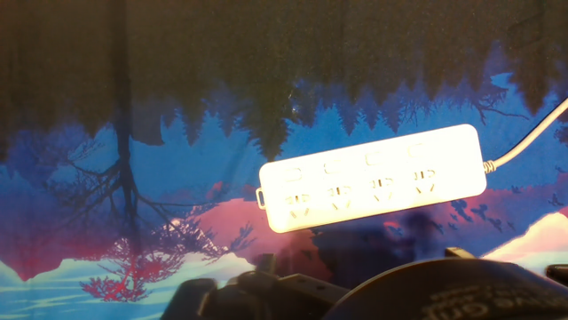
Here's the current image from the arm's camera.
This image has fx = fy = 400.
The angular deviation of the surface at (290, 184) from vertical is 85 degrees.
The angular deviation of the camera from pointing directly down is 2 degrees.
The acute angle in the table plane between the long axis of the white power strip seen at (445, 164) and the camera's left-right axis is 11 degrees.
